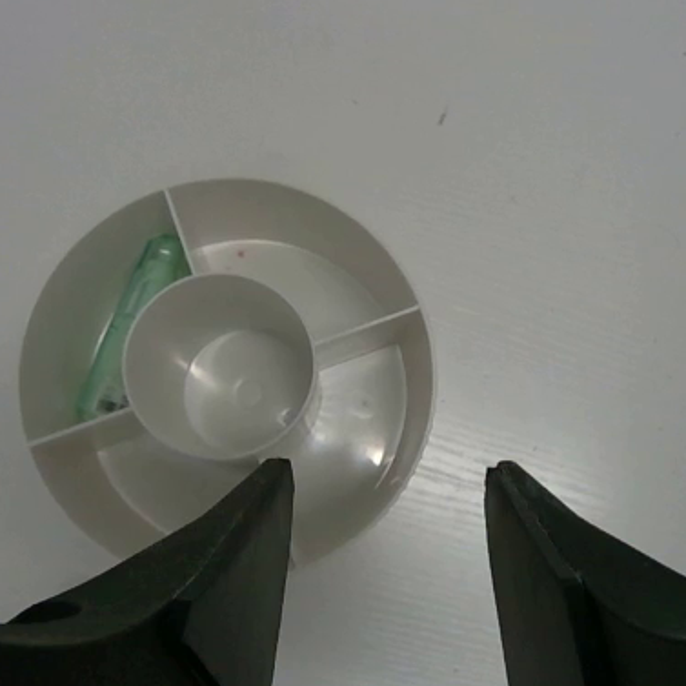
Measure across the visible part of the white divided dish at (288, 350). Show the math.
Physical size ≈ 14.6 cm
Edge pixels: (20, 360), (433, 377)
Size in pixels = √((433 - 20)² + (377 - 360)²) = 413 px
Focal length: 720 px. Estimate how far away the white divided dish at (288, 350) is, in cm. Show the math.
Distance = focal length · physical size / size in pixels = 720 · 14.6 / 413 = 25.5 cm
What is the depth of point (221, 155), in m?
0.360
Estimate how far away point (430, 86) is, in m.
0.377
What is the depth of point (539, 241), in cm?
37.3
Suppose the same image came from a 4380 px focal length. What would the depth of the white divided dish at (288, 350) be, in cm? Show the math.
Distance = focal length · physical size / size in pixels = 4380 · 14.6 / 413 = 154.8 cm
